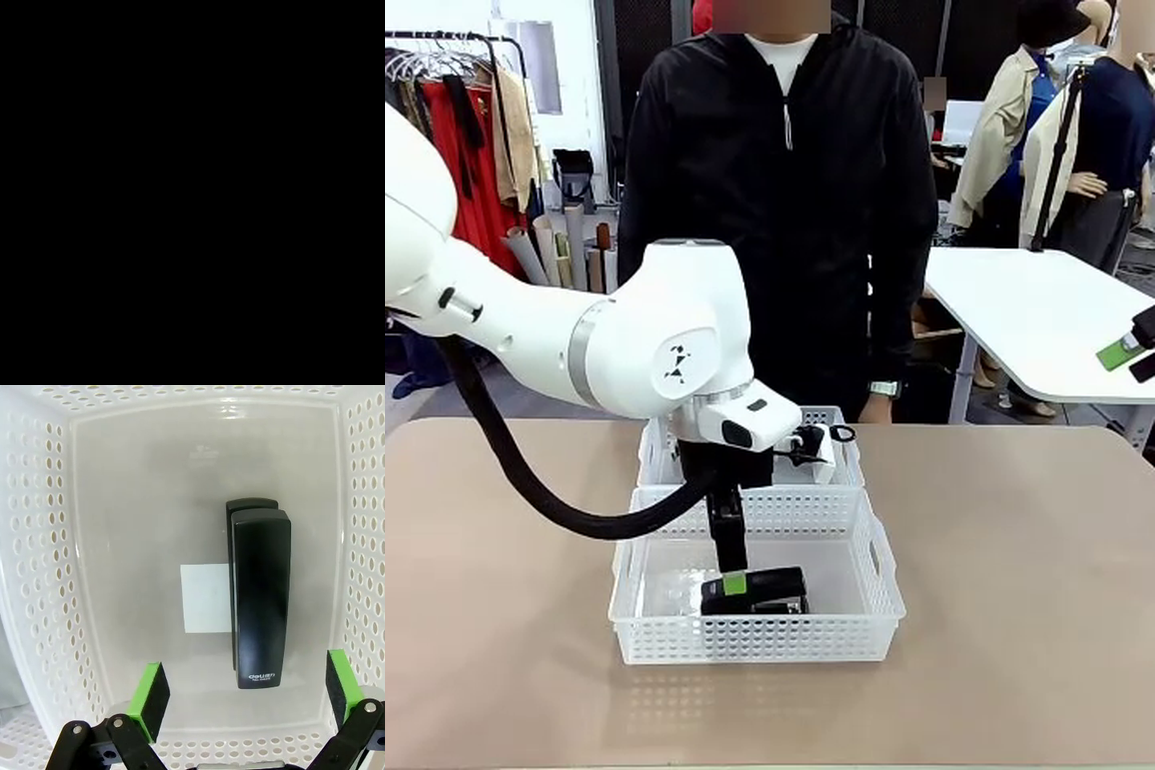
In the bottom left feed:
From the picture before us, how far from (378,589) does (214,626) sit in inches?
4.46

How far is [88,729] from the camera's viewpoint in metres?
0.093

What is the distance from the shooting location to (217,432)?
0.171 meters

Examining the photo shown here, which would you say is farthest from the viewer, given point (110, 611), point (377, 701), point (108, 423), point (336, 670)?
point (110, 611)

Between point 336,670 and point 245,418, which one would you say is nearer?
point 336,670

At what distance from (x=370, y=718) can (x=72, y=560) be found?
19.4cm

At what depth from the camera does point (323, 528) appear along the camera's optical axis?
0.181 m

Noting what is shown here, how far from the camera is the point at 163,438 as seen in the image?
0.174 metres

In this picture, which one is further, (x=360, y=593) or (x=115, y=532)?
(x=115, y=532)

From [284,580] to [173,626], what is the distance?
0.313 ft

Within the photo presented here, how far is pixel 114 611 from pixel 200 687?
89 millimetres

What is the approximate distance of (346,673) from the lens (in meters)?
0.107

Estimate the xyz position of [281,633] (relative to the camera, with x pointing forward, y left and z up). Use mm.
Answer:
(153, -48, -31)

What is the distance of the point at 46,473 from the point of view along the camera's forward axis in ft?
0.522

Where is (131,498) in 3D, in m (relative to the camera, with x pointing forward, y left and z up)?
(0.186, 0.041, 0.052)

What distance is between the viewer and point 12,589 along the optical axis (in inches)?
5.50

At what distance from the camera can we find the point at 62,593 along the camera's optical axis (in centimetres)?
18.3

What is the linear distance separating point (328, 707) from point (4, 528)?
10.41 inches

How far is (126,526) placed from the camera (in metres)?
0.191

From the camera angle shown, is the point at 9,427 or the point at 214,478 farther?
the point at 214,478

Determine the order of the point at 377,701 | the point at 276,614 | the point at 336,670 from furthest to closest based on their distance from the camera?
1. the point at 276,614
2. the point at 336,670
3. the point at 377,701

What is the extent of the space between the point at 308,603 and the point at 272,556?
7.9 centimetres

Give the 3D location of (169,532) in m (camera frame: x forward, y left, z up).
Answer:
(0.190, 0.015, 0.030)
